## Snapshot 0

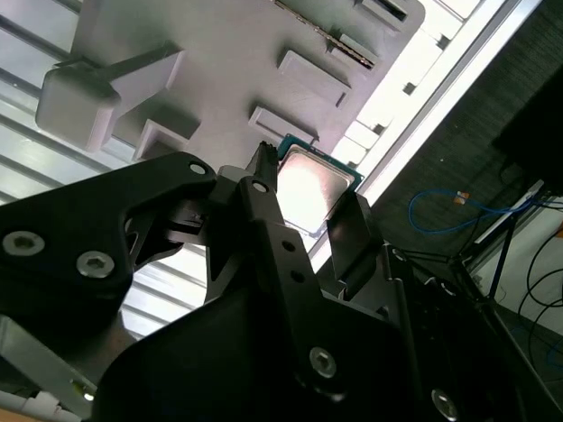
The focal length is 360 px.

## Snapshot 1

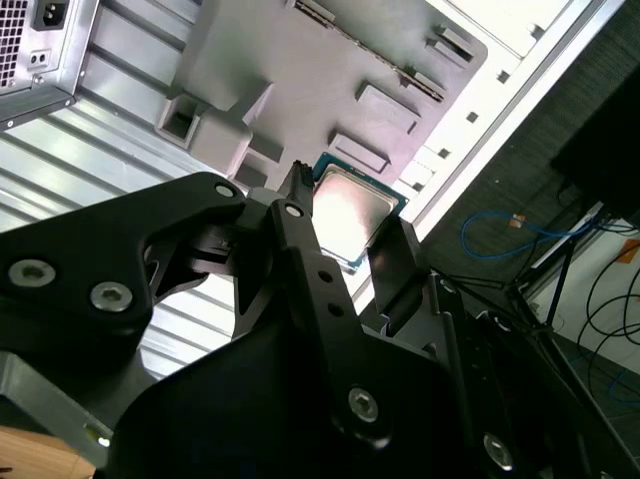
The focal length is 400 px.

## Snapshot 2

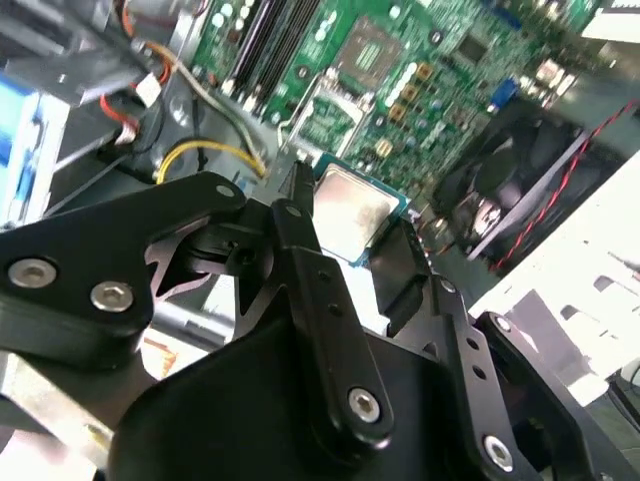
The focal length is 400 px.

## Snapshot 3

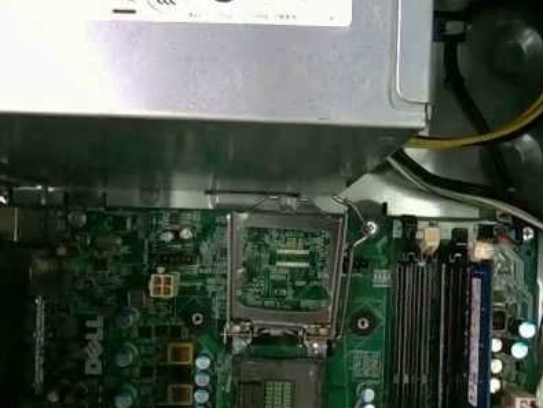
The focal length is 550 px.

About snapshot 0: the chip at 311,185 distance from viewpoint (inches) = 6.1
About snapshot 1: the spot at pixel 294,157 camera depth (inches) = 14.5
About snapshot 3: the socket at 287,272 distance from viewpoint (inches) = 9.6
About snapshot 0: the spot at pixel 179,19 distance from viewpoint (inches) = 10.2
